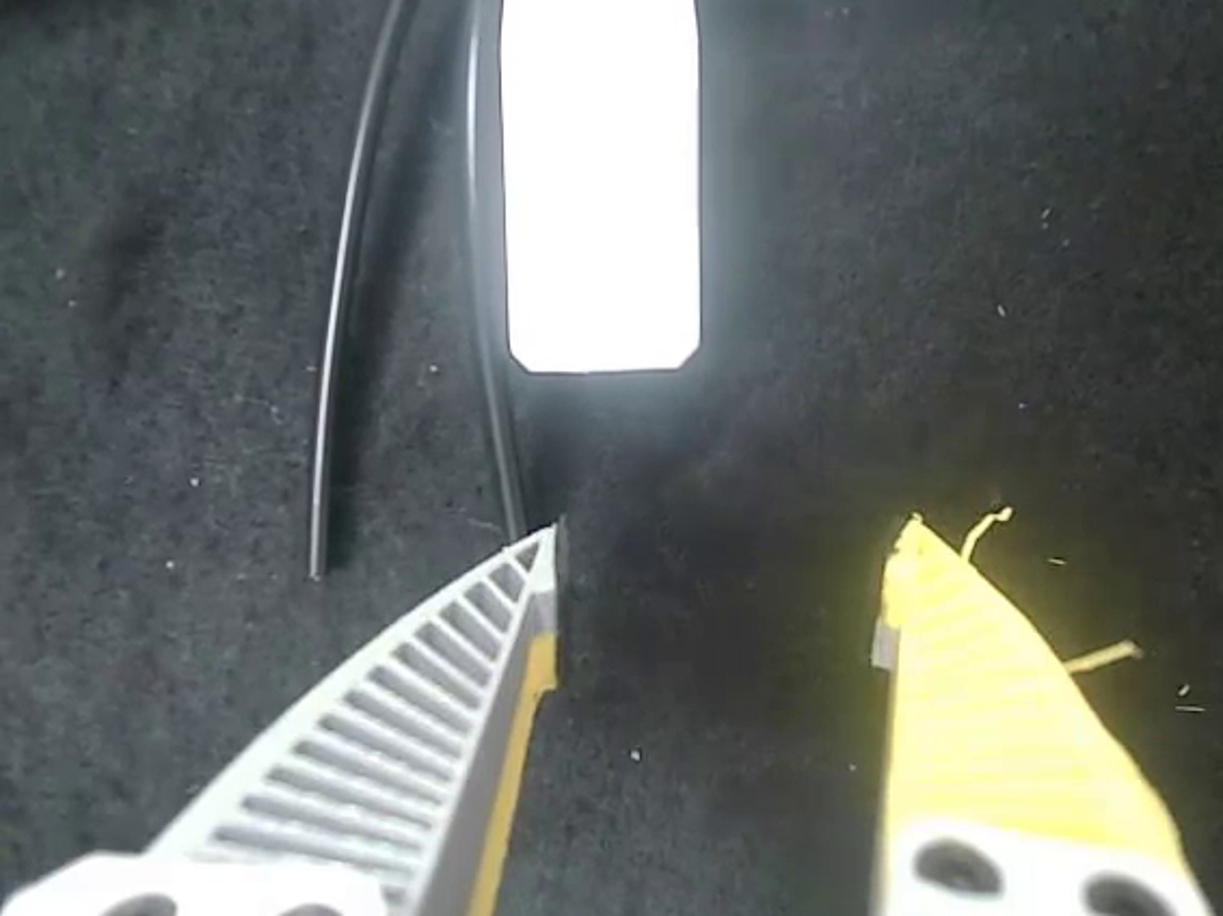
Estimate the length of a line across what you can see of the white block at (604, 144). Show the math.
Actual size ≈ 2.1 cm
Edge pixels: (502, 144), (699, 144)
Apparent size = 699 - 502 = 197 px
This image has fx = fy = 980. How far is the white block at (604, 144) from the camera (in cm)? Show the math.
Distance from the camera = focal length * actual size / apparent size = 980 * 2.1 / 197 = 10.4 cm
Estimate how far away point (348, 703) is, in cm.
9.2
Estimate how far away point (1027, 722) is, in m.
0.095
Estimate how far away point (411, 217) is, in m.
0.135
